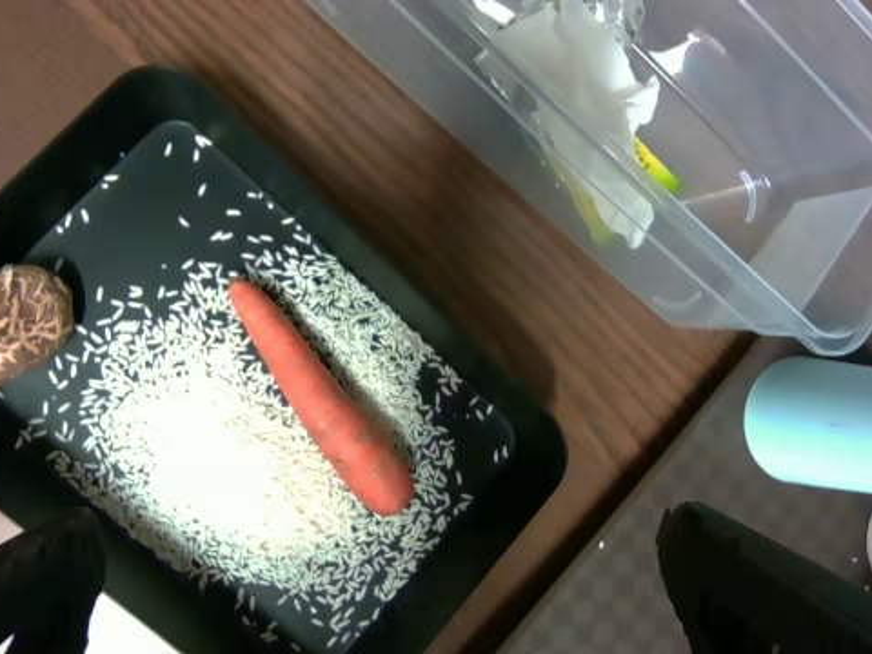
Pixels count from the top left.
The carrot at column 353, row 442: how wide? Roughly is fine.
roughly 23 mm

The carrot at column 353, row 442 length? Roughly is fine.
roughly 135 mm

